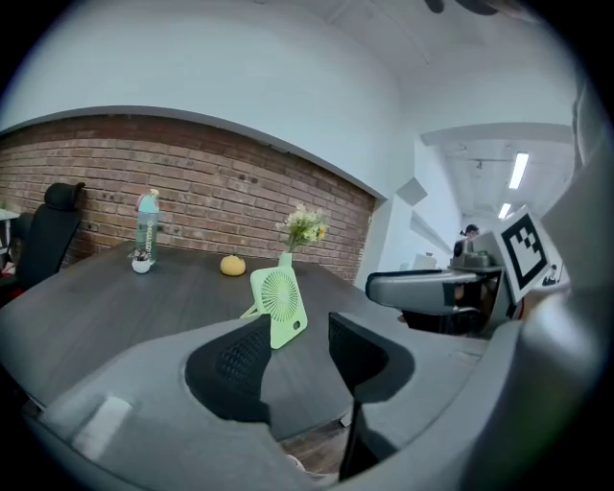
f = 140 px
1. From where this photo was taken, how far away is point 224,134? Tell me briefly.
Somewhere near 623 millimetres.
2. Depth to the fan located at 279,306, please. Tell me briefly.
Roughly 295 millimetres.
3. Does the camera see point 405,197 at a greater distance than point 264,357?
yes
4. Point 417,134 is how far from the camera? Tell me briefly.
Its depth is about 950 millimetres.
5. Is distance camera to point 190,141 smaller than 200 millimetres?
no
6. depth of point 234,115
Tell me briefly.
Close to 520 millimetres.
